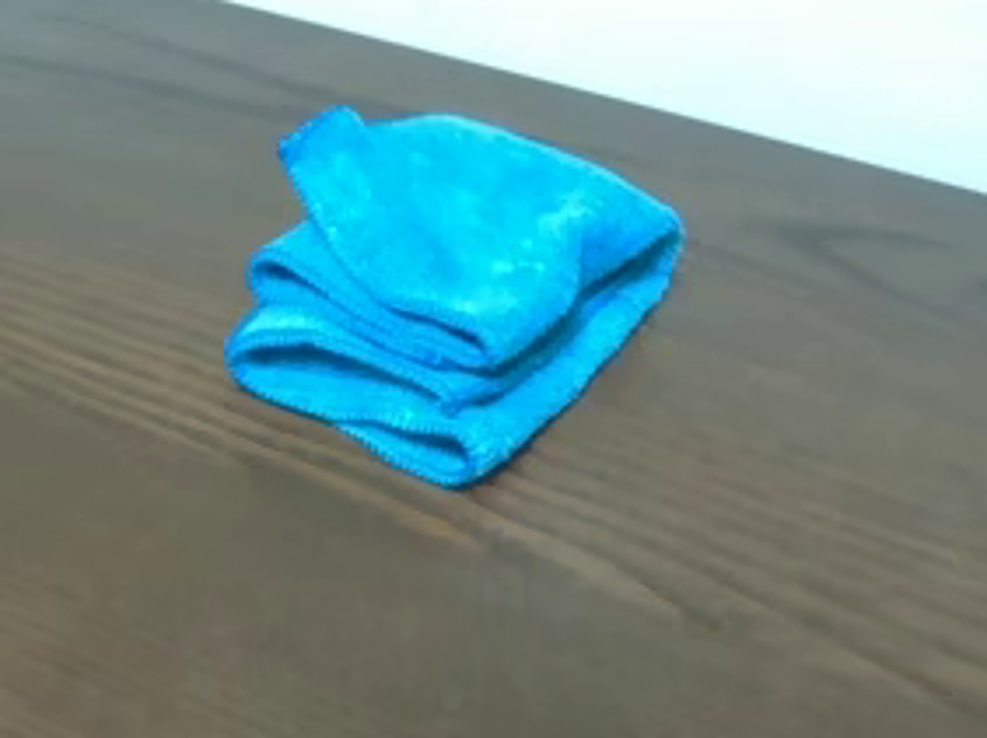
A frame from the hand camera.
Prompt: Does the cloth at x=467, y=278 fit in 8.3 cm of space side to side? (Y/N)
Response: N

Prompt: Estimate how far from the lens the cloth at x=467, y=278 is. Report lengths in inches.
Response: I'd say 14.6 in.

